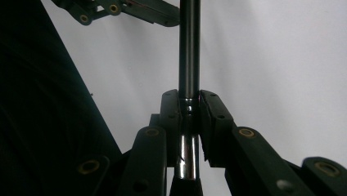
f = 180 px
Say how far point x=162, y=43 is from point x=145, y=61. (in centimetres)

2.8

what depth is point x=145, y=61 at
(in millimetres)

196

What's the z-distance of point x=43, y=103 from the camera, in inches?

9.7

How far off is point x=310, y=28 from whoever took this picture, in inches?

7.4

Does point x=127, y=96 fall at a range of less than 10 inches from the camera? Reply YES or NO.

YES

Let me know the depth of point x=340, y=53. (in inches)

7.6

